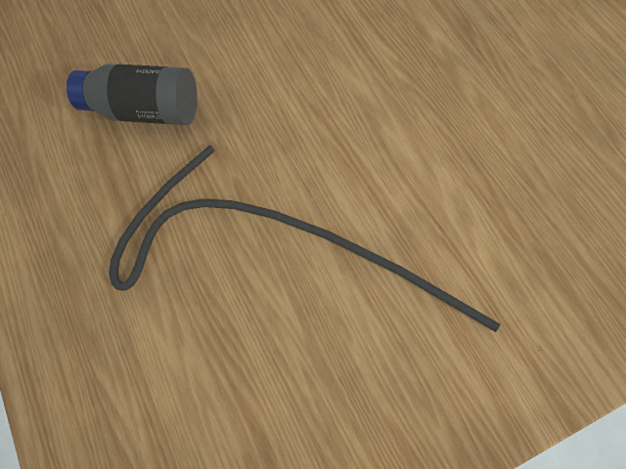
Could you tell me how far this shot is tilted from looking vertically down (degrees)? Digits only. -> 19
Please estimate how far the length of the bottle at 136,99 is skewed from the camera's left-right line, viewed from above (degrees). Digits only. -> 7
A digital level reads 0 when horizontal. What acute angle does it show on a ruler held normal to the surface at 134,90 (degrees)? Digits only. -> 63
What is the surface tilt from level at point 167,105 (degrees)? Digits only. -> 52
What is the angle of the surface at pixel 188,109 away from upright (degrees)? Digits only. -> 0
